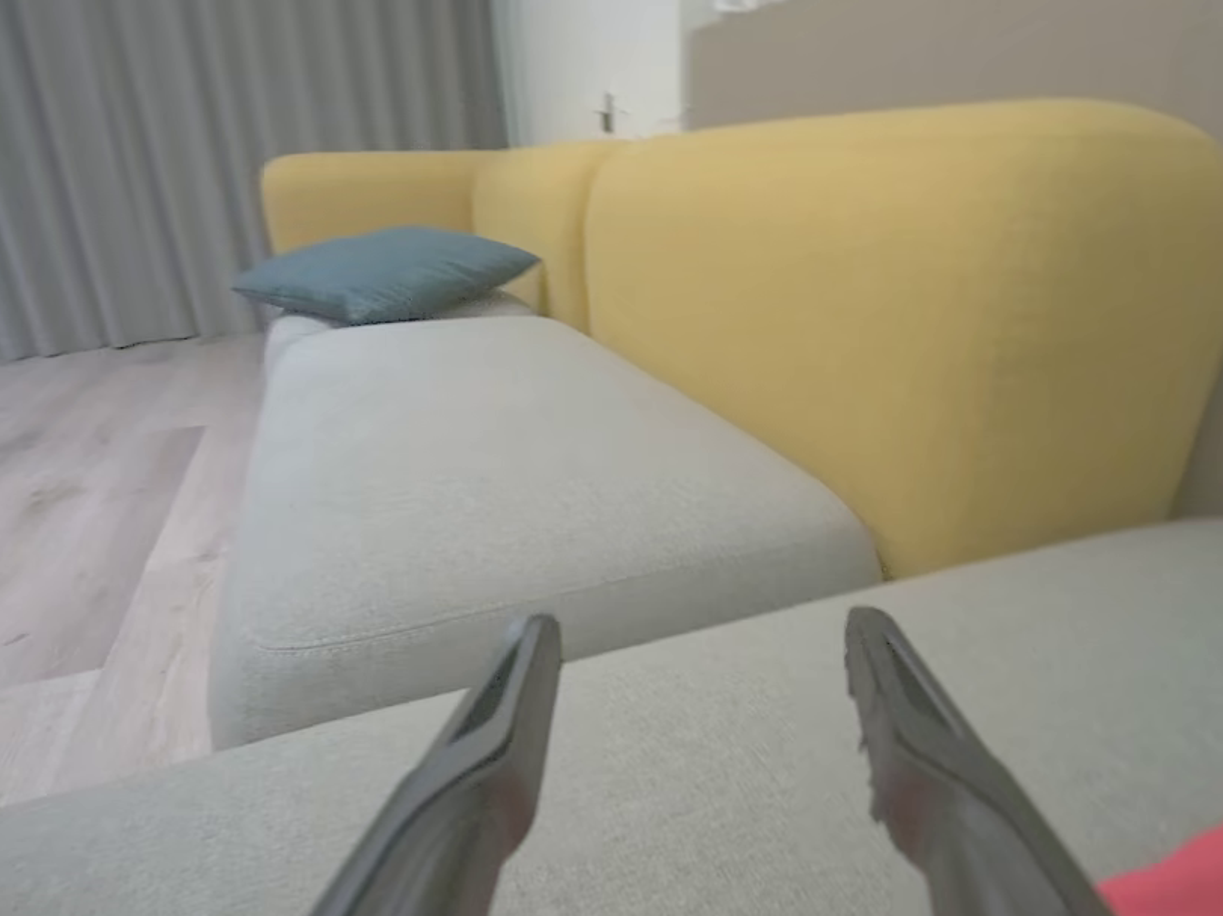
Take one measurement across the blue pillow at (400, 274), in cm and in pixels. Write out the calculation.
Real span ≈ 64.7 cm
Opposite edges: (234, 290), (538, 262)
Span in the image = √((538 - 234)² + (290 - 262)²) = 305 px
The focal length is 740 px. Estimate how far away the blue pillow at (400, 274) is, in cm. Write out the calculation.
Distance = focal length × real span / span in the image = 740 × 64.7 / 305 = 157.0 cm
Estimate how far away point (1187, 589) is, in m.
0.48
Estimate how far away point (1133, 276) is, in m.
0.59
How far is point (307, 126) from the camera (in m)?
2.90
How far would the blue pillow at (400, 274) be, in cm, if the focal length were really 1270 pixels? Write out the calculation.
Distance = focal length × real span / span in the image = 1270 × 64.7 / 305 = 269.4 cm
